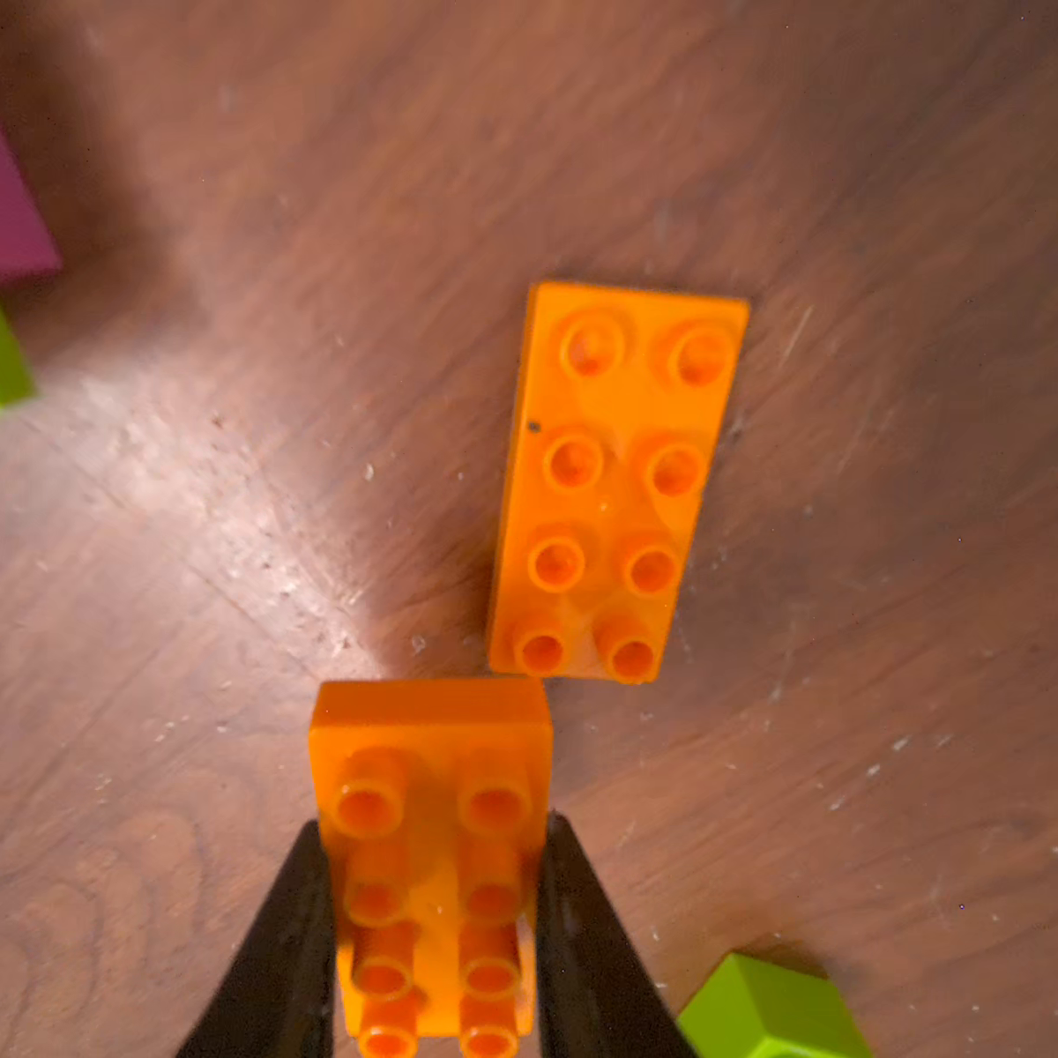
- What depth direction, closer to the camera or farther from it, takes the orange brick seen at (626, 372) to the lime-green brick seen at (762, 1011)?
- Farther.
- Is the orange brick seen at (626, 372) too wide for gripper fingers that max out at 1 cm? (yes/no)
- Yes.
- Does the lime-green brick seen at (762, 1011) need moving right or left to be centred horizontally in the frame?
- Left.
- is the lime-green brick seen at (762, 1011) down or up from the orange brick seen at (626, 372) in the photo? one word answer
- Down.
